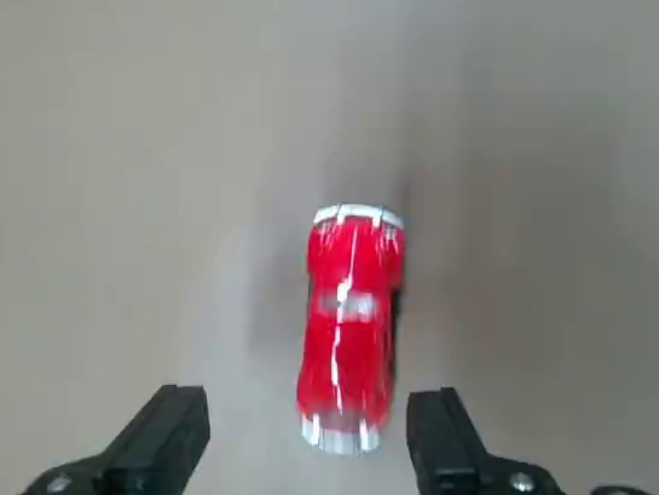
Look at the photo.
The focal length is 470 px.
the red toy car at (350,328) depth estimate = 21 cm
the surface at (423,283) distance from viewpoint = 24 cm
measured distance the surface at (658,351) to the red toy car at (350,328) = 15 cm
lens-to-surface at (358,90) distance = 24 cm
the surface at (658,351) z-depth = 23 cm
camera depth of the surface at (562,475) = 23 cm
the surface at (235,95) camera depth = 24 cm
